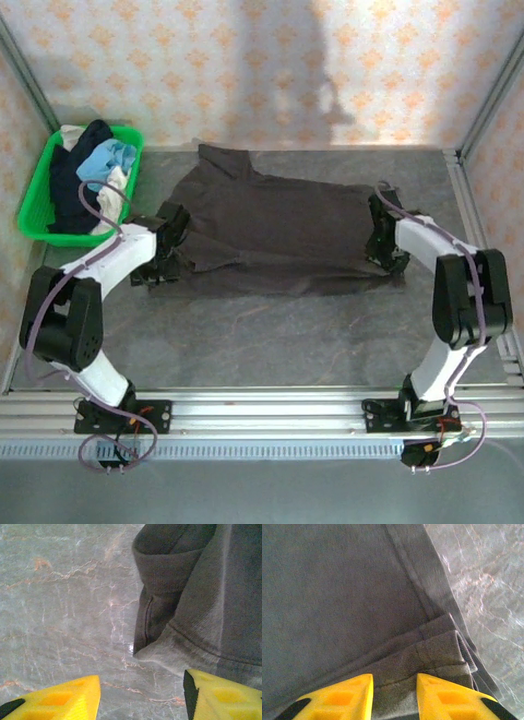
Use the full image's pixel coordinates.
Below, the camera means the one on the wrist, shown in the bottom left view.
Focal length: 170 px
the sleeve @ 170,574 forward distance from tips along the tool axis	5 centimeters
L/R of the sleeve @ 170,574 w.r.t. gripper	right
